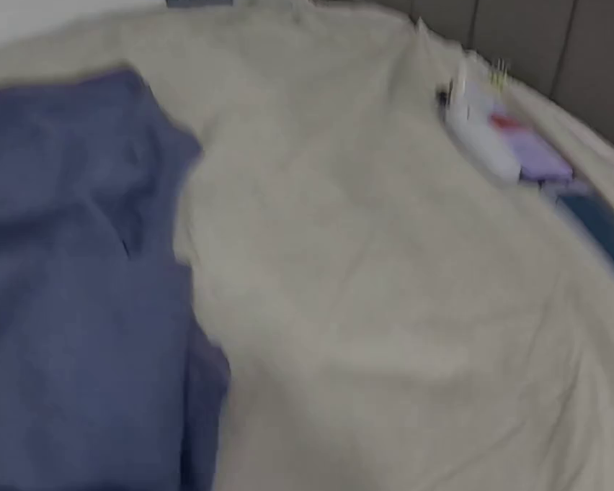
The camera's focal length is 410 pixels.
The point at (387,36) and the point at (510,259): which one is nearer to the camera? Answer in JSON. -> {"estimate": "point at (510,259)"}
The point at (261,371) and the point at (272,2): which one is nearer to the camera? Answer in JSON. -> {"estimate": "point at (261,371)"}
The point at (485,446) and the point at (350,134): which one is nearer to the camera? Answer in JSON. -> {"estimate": "point at (485,446)"}
Work out how far the point at (261,286) is from the point at (272,2). Give it in m. No need to be exact. Answer in JSON. -> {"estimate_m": 0.90}
More than 0.087 m between the camera and the point at (261,286)? Answer in JSON. -> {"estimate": true}
Q: distance between the point at (485,446) and the point at (387,36)? Give it in m. No need to be exact. Answer in JSON. -> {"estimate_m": 0.61}
